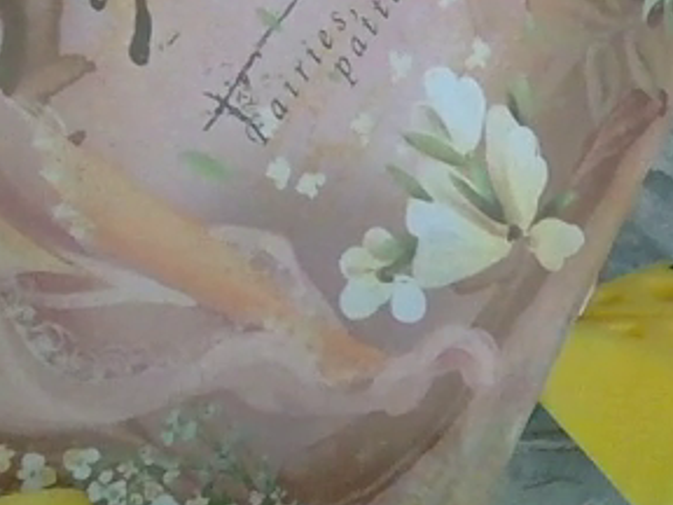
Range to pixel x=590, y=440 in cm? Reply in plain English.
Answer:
The distance between the camera and pixel x=590, y=440 comes out to 16.2 centimeters.
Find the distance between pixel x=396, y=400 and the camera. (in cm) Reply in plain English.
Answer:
The picture puts pixel x=396, y=400 at a depth of 11.8 centimeters.
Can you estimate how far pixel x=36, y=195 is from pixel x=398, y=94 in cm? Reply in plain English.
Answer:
From pixel x=398, y=94 to pixel x=36, y=195 it is 4.5 centimeters.
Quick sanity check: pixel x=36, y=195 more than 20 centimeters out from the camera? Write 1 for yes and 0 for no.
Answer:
0
